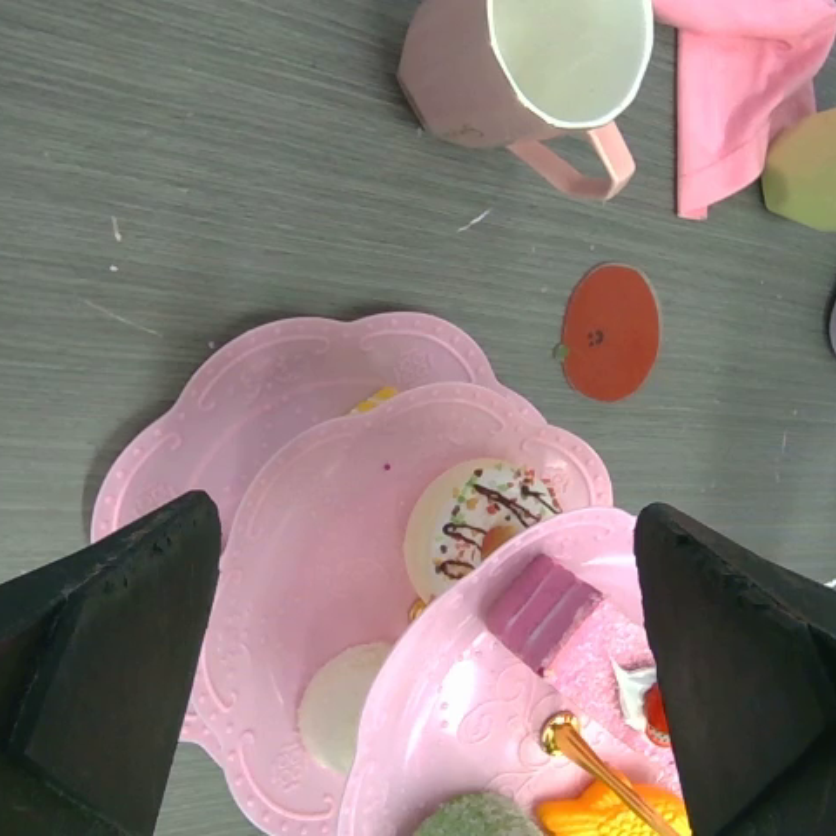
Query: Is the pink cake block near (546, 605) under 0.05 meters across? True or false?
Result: True.
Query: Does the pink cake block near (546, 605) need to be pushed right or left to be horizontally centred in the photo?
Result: Left.
